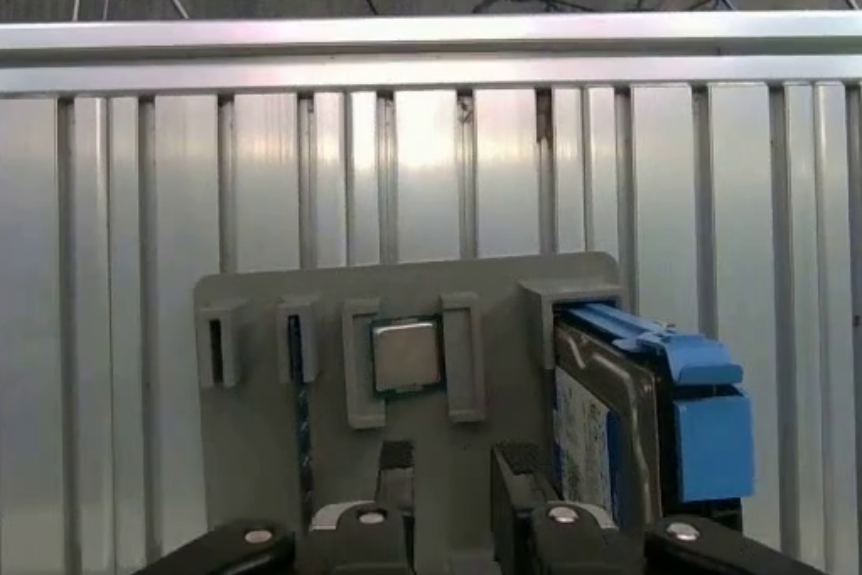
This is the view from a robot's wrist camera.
Range to the processor chip?
a: 31 centimeters b: 47 centimeters
=> a: 31 centimeters
I'd like to know the width of the processor chip. Round it.
=> 3 centimeters
From the grey holder at [247, 476], how far is the disk at [606, 430]?
a: 33 centimeters b: 10 centimeters c: 18 centimeters d: 57 centimeters
=> c: 18 centimeters
Which is nearer to the camera, would you say: the disk or the slatted desk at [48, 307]?
a: the slatted desk b: the disk
=> b: the disk
